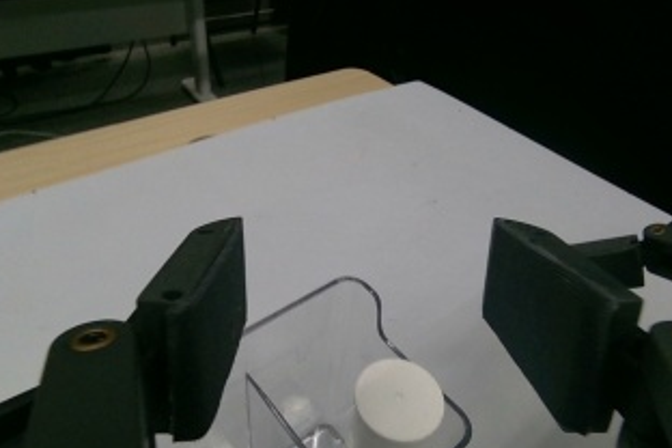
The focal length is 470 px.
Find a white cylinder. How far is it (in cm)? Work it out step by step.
Location: (397, 390)
Edges: (354, 431), (427, 437)
Apparent size = √((427 - 354)² + (437 - 431)²) = 73 px
True size ≈ 2.1 cm
Depth = focal length × true size / apparent size = 470 × 2.1 / 73 = 13.5 cm
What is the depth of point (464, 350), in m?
0.27
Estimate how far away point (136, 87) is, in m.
1.70
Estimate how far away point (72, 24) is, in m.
1.32
